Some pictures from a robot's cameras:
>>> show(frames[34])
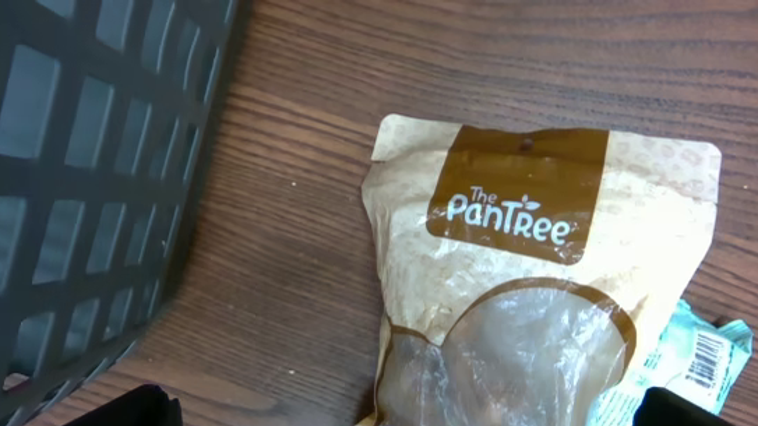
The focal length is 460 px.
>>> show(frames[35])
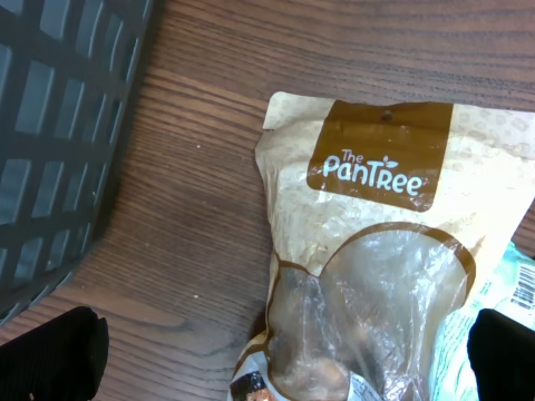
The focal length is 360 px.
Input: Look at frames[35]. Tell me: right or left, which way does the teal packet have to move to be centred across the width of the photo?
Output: left
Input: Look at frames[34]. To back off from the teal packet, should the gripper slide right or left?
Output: left
